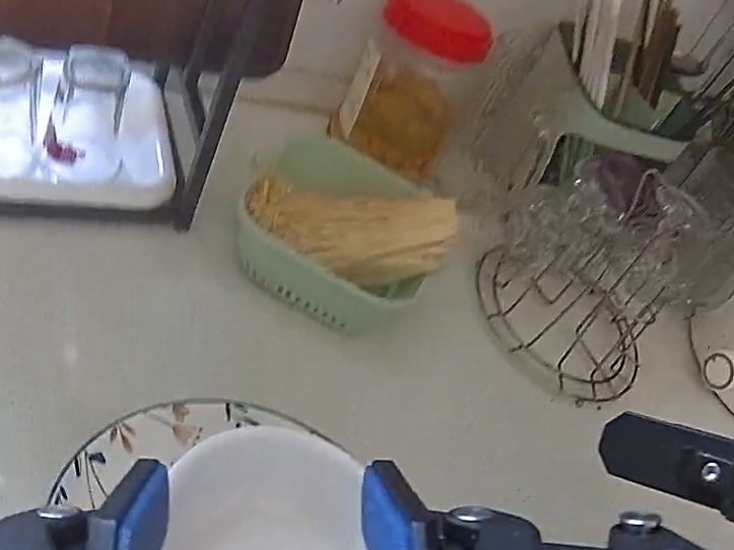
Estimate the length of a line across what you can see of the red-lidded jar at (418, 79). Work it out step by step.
Real size ≈ 8.7 cm
Opposite edges: (365, 54), (463, 101)
Apparent size = √((463 − 365)² + (101 − 54)²) = 109 px
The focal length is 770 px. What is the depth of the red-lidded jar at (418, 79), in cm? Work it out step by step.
Depth = focal length × real size / apparent size = 770 × 8.7 / 109 = 61.5 cm
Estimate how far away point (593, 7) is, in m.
0.545
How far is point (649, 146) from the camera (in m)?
0.637
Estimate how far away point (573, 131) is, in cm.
62.9
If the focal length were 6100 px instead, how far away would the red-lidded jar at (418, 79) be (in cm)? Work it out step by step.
Depth = focal length × real size / apparent size = 6100 × 8.7 / 109 = 486.9 cm
